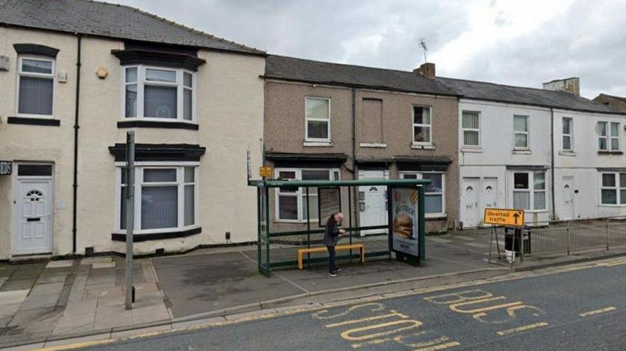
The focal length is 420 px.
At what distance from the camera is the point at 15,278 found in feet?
33.6

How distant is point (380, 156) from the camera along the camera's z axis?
56.8 feet

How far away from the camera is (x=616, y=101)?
28169 mm

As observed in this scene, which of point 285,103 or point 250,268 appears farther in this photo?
point 285,103

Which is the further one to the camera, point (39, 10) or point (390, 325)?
point (39, 10)

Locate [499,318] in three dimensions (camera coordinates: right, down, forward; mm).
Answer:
(3270, 2482, 7665)

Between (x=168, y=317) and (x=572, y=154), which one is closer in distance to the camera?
(x=168, y=317)

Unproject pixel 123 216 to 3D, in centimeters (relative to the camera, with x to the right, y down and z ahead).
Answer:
(-584, 121, 1296)

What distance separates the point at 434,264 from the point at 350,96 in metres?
7.68

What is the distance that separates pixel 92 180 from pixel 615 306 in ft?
44.0

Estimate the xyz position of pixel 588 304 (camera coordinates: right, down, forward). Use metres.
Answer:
(5.39, 2.48, 8.53)

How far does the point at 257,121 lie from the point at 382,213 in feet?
21.7

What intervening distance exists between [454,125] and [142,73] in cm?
1330

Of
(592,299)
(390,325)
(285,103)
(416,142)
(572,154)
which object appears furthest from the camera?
(572,154)

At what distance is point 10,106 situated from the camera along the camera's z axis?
1170cm

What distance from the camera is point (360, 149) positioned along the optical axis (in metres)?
17.0

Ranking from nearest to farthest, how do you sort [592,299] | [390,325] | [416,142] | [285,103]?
1. [390,325]
2. [592,299]
3. [285,103]
4. [416,142]

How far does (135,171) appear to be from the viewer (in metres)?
12.6

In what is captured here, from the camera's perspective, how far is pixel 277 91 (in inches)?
605

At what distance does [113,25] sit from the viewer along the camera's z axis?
13575 millimetres

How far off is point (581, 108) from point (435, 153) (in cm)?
1065

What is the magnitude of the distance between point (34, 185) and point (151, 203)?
3244 mm

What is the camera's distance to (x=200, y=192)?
14.0m
